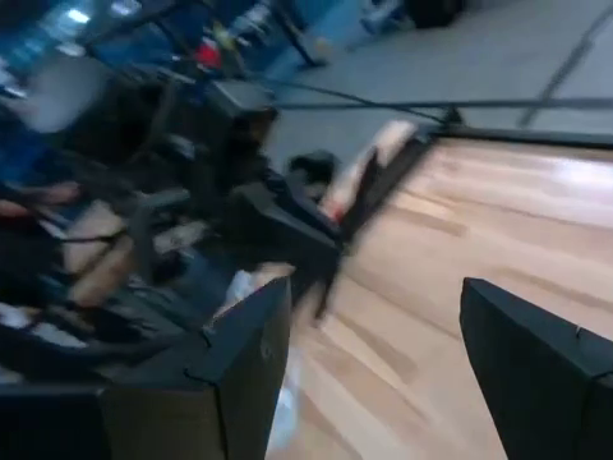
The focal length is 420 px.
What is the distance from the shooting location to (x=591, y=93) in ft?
6.10

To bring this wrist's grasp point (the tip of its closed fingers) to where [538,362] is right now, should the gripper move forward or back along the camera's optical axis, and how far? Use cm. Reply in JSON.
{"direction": "back", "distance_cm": 3.8}

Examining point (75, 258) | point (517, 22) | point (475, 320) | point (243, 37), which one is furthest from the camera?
point (243, 37)

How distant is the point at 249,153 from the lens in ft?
1.03

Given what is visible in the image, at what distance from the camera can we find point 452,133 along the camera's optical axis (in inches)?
31.45

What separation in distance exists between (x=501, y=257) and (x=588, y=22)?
2.48m

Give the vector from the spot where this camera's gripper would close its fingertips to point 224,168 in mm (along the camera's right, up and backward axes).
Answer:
(-77, 62, -192)

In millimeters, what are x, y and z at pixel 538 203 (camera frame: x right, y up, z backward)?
(336, 38, -576)

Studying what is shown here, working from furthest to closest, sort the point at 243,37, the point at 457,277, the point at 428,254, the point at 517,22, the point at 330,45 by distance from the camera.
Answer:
the point at 330,45, the point at 243,37, the point at 517,22, the point at 428,254, the point at 457,277

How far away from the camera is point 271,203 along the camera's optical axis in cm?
28.0

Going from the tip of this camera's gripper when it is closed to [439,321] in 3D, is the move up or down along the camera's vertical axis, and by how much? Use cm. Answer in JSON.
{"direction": "down", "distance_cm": 10.5}

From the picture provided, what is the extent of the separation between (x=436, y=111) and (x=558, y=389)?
108.09 inches

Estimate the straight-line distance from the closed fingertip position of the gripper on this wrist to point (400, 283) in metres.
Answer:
0.55

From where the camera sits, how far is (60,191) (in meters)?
2.60

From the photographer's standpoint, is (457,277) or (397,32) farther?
(397,32)

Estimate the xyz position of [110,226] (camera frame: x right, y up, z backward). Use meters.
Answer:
(-0.822, 0.014, -1.833)

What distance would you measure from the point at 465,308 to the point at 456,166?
0.69m

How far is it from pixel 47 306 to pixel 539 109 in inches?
93.54

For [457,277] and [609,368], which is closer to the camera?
[609,368]

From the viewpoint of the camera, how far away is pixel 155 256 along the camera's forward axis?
9.85 inches

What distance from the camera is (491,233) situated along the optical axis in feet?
1.95

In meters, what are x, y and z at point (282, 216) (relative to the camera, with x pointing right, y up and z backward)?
(-0.015, 0.009, -0.277)

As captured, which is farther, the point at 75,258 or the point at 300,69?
the point at 300,69

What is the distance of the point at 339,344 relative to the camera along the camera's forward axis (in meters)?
0.64

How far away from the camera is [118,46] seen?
4405mm

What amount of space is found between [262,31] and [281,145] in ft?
5.18

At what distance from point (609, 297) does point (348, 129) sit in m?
2.79
